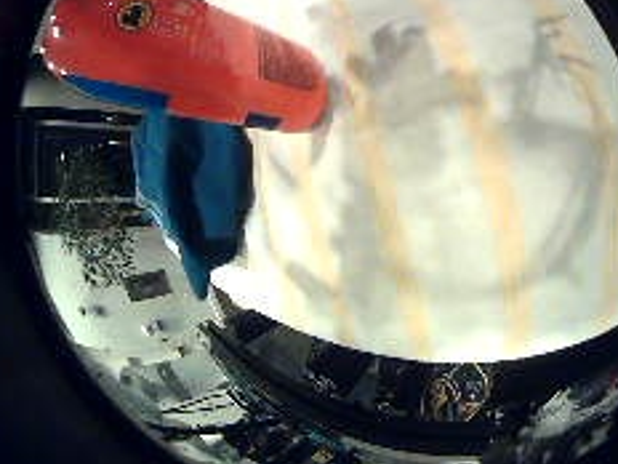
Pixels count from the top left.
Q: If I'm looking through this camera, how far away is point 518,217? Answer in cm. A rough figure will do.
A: 7
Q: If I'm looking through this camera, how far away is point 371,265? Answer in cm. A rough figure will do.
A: 14
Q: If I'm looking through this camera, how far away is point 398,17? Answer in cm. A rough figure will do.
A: 7
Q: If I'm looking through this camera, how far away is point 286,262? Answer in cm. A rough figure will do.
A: 21
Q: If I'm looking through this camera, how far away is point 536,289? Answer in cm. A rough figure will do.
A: 7
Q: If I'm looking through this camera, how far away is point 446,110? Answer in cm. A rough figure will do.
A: 7
